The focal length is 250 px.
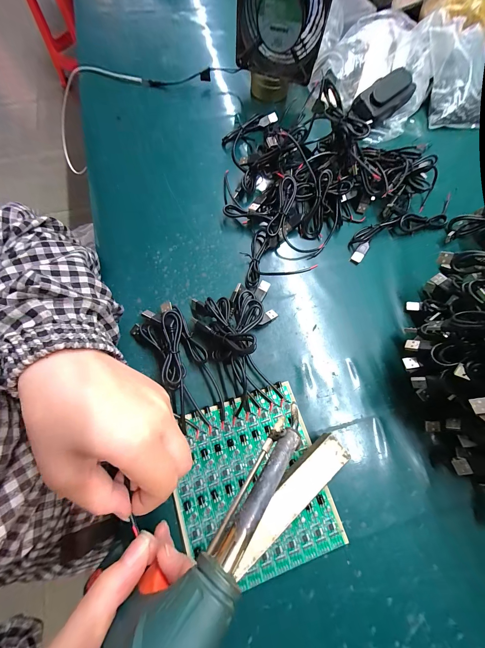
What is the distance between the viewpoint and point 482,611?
22.3cm

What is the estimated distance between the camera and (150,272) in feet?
1.016

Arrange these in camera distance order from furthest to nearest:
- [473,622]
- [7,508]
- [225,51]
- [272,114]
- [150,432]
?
[225,51]
[272,114]
[473,622]
[7,508]
[150,432]

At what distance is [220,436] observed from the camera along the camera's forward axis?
25.0cm

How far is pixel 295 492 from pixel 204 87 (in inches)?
23.73

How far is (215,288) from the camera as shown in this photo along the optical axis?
1.011 ft

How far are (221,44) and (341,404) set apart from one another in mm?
676

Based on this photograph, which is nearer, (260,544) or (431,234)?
(260,544)

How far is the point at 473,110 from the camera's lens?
0.398m

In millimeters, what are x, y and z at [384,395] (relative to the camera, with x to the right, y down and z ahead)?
(161, 80, 277)

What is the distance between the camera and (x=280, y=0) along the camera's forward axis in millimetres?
321

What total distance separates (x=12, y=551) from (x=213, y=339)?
10.31 inches

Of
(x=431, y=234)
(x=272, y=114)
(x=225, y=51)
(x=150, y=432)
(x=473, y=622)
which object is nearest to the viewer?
(x=150, y=432)

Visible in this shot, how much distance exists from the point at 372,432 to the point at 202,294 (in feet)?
0.811

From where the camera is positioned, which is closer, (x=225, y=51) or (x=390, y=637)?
(x=390, y=637)

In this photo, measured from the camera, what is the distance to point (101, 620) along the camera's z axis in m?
0.133

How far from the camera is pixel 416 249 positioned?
13.31 inches

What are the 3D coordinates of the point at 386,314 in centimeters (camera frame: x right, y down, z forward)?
(18.0, -1.2, 30.8)

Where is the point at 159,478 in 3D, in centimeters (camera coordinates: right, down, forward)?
(-5.0, 9.4, 14.9)

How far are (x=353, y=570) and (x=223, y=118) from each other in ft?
1.981

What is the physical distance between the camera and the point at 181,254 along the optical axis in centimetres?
32.4

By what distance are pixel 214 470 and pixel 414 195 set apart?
1.455 feet

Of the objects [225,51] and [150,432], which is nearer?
[150,432]
